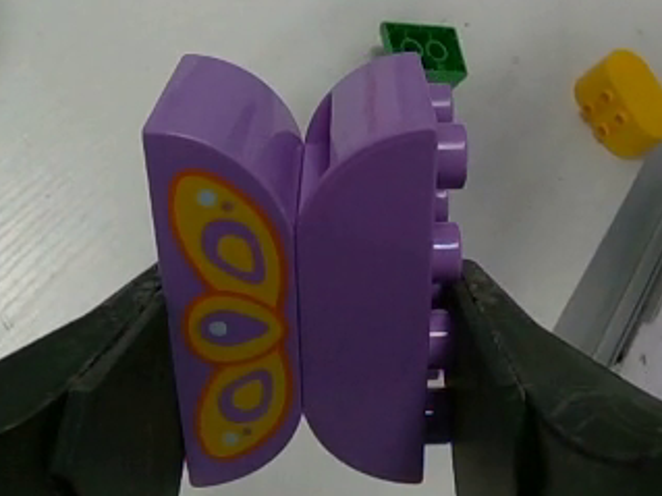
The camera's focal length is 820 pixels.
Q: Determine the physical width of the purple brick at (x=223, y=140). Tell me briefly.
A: Maybe 18 mm.
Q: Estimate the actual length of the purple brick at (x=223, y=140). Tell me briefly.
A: 63 mm or so.
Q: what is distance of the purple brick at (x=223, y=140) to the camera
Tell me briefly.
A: The camera is 103 mm from the purple brick at (x=223, y=140).
